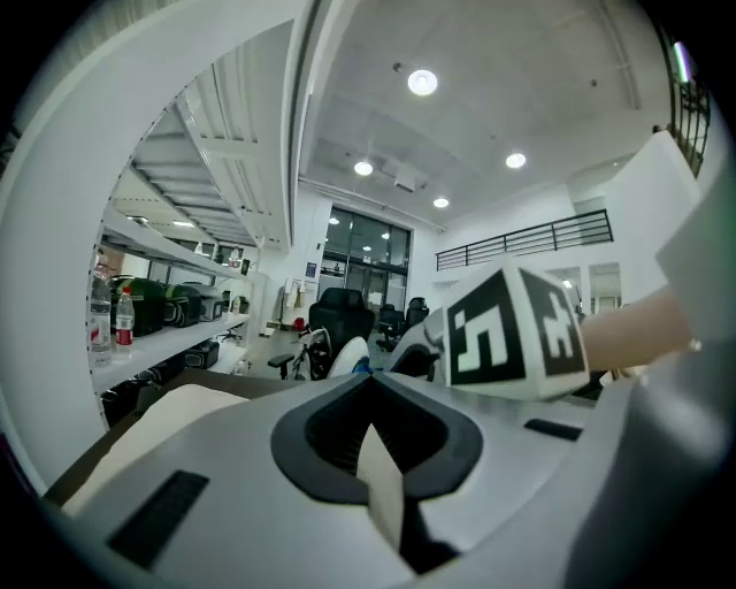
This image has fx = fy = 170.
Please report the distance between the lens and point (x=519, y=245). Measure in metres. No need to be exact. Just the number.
4.02
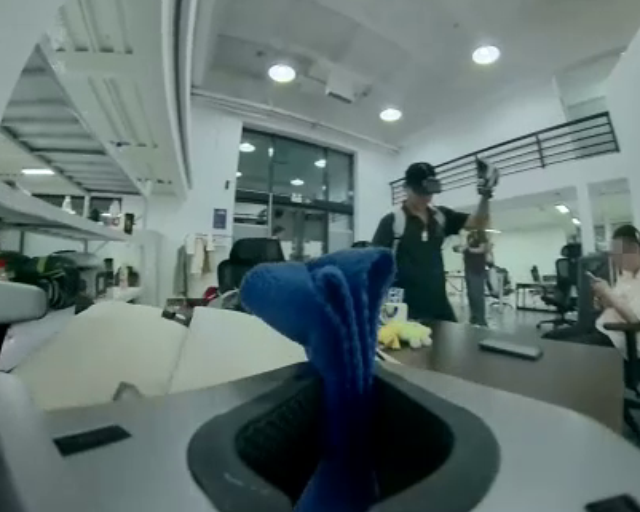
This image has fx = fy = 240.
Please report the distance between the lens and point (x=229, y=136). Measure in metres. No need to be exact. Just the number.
5.24
